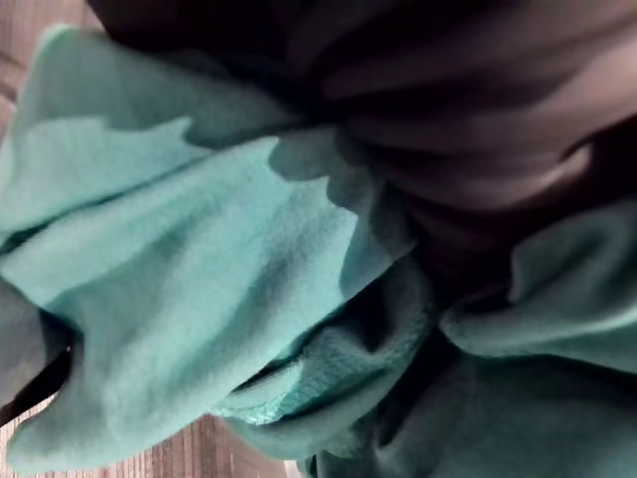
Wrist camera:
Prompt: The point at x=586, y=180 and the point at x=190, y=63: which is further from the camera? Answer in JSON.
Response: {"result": "point at x=586, y=180"}

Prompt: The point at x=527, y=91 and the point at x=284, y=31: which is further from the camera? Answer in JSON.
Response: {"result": "point at x=527, y=91"}

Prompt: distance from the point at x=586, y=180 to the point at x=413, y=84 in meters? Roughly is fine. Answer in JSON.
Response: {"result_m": 0.07}

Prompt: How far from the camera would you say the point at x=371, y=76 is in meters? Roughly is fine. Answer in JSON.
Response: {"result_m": 0.07}

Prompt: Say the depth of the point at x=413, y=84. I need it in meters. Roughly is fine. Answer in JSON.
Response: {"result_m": 0.07}

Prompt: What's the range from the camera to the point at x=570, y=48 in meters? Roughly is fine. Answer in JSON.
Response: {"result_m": 0.06}

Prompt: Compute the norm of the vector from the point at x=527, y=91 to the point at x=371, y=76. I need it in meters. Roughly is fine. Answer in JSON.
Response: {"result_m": 0.05}

